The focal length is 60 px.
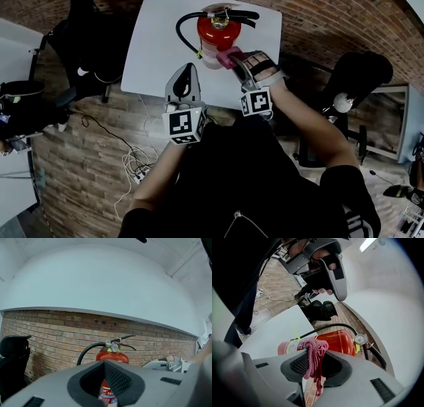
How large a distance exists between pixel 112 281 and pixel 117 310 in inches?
12.51

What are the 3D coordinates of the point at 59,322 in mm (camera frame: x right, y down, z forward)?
(-490, -6, 584)

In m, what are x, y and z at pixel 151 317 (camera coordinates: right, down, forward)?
(0.460, -0.057, 0.575)

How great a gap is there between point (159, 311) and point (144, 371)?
31.61 inches

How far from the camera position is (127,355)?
1.950 feet

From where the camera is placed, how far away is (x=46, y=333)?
53.2cm

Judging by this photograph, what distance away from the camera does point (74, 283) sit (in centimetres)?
53.8

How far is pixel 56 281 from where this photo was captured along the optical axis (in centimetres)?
52.5

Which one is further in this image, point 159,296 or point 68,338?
point 159,296

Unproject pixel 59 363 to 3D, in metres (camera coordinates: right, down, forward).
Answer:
(-0.470, 0.405, 0.477)

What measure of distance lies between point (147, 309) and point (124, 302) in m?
0.259

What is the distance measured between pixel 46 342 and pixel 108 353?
2.367ft

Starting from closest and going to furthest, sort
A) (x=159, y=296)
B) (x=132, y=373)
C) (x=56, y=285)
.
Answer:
(x=132, y=373), (x=56, y=285), (x=159, y=296)

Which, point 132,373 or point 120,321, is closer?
point 132,373

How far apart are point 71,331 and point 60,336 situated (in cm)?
12.3

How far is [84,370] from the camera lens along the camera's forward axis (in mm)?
65

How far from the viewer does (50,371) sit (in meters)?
0.430

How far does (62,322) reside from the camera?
58.8 cm

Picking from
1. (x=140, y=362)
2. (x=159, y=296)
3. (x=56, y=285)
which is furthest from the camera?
(x=159, y=296)

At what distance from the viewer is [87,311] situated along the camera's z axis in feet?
1.761

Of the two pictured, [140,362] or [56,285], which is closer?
[56,285]

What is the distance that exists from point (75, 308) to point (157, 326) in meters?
0.997

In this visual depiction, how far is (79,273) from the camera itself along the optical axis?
570 millimetres
